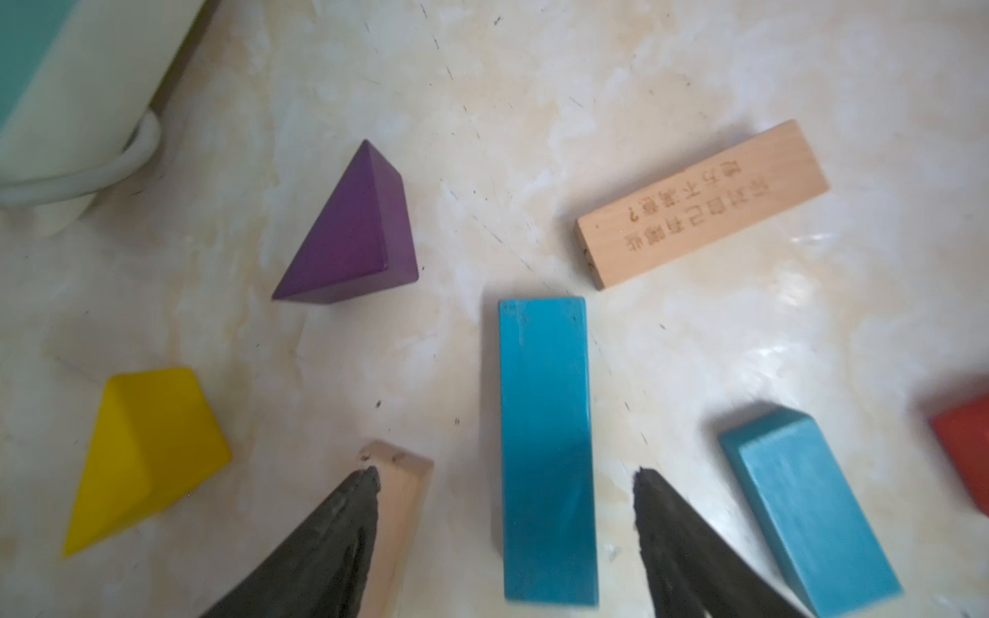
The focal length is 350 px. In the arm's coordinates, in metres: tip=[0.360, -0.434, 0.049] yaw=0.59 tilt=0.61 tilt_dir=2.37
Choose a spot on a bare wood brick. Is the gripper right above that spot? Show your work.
Bare wood brick: pixel (403, 524)
Where the gripper would land: (503, 475)
Error right in the picture ~ -0.032 m
Error up in the picture ~ -0.016 m
Picture right, in the arm's axes = (cos(yaw), sin(yaw)) = (cos(0.59), sin(0.59)) = (0.831, 0.556)
Picture up, in the arm's axes = (-sin(yaw), cos(yaw)) = (-0.556, 0.831)
Move = error right * picture right + error up * picture up = -0.032 * (0.831, 0.556) + (-0.016) * (-0.556, 0.831) = (-0.018, -0.031) m
New position = tip + move = (0.360, -0.434) + (-0.018, -0.031) = (0.342, -0.465) m
Distance to move = sqrt((-0.018)**2 + (-0.031)**2) = 0.036 m
Lined up (within 0.02 m)? 0.036 >= 0.02, so no
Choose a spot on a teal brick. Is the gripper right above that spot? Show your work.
Teal brick: pixel (545, 450)
Where the gripper would land: (503, 475)
Error right in the picture ~ 0.013 m
Error up in the picture ~ 0.007 m
Picture right, in the arm's axes = (cos(yaw), sin(yaw)) = (cos(0.59), sin(0.59)) = (0.831, 0.556)
Picture up, in the arm's axes = (-sin(yaw), cos(yaw)) = (-0.556, 0.831)
Move = error right * picture right + error up * picture up = 0.013 * (0.831, 0.556) + 0.007 * (-0.556, 0.831) = (0.007, 0.013) m
New position = tip + move = (0.360, -0.434) + (0.007, 0.013) = (0.367, -0.421) m
Distance to move = sqrt(0.007**2 + 0.013**2) = 0.015 m
Lined up (within 0.02 m)? 0.015 < 0.02, so yes
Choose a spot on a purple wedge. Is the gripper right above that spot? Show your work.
Purple wedge: pixel (352, 235)
Where the gripper would land: (503, 475)
Error right in the picture ~ -0.045 m
Error up in the picture ~ 0.068 m
Picture right, in the arm's axes = (cos(yaw), sin(yaw)) = (cos(0.59), sin(0.59)) = (0.831, 0.556)
Picture up, in the arm's axes = (-sin(yaw), cos(yaw)) = (-0.556, 0.831)
Move = error right * picture right + error up * picture up = -0.045 * (0.831, 0.556) + 0.068 * (-0.556, 0.831) = (-0.075, 0.031) m
New position = tip + move = (0.360, -0.434) + (-0.075, 0.031) = (0.285, -0.403) m
Distance to move = sqrt((-0.075)**2 + 0.031**2) = 0.081 m
Lined up (within 0.02 m)? 0.081 >= 0.02, so no
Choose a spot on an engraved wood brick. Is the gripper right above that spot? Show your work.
Engraved wood brick: pixel (701, 204)
Where the gripper would land: (503, 475)
Error right in the picture ~ 0.063 m
Error up in the picture ~ 0.078 m
Picture right, in the arm's axes = (cos(yaw), sin(yaw)) = (cos(0.59), sin(0.59)) = (0.831, 0.556)
Picture up, in the arm's axes = (-sin(yaw), cos(yaw)) = (-0.556, 0.831)
Move = error right * picture right + error up * picture up = 0.063 * (0.831, 0.556) + 0.078 * (-0.556, 0.831) = (0.009, 0.100) m
New position = tip + move = (0.360, -0.434) + (0.009, 0.100) = (0.369, -0.334) m
Distance to move = sqrt(0.009**2 + 0.100**2) = 0.100 m
Lined up (within 0.02 m)? 0.100 >= 0.02, so no
